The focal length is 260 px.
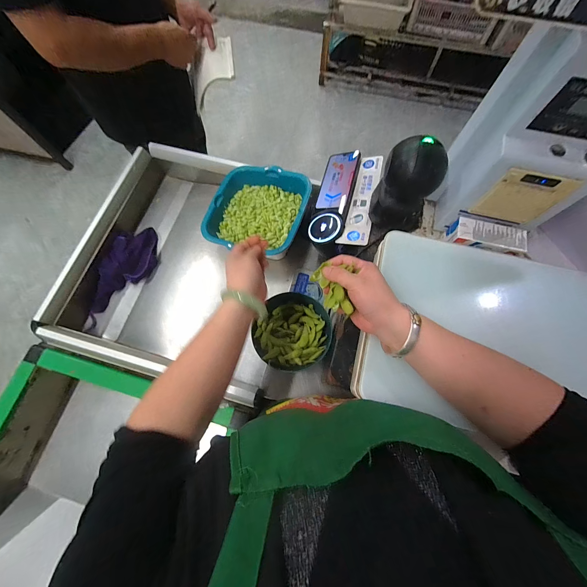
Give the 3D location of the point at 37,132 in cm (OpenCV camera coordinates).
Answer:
(-153.8, -96.6, 158.6)

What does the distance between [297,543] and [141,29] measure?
3.118 feet

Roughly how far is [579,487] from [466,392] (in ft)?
0.359

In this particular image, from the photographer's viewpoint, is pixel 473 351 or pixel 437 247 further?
pixel 437 247

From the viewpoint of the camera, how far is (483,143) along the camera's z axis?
0.384 metres

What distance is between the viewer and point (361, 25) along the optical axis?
1.840 m

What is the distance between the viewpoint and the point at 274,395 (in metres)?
0.539

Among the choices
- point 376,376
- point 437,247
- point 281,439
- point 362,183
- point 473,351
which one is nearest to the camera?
point 281,439

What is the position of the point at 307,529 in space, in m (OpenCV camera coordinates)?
(0.009, 0.157, 0.176)

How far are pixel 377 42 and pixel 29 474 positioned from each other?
9.542 feet

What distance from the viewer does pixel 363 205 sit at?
560 millimetres

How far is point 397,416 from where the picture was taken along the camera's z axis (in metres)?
0.271

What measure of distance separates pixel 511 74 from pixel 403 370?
39.0cm

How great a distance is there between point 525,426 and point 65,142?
8.328 feet

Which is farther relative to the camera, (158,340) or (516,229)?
(158,340)

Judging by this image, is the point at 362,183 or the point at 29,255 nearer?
the point at 362,183

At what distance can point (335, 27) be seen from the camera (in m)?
1.829

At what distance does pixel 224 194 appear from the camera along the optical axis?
667 mm

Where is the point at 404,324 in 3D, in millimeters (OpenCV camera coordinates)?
(130, 36, 307)

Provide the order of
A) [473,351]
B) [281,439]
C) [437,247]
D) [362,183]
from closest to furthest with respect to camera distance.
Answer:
1. [281,439]
2. [473,351]
3. [437,247]
4. [362,183]

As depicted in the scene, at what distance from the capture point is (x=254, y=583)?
14.6 centimetres

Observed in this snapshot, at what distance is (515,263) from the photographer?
0.399 metres

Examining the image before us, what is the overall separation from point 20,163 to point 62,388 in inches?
81.63
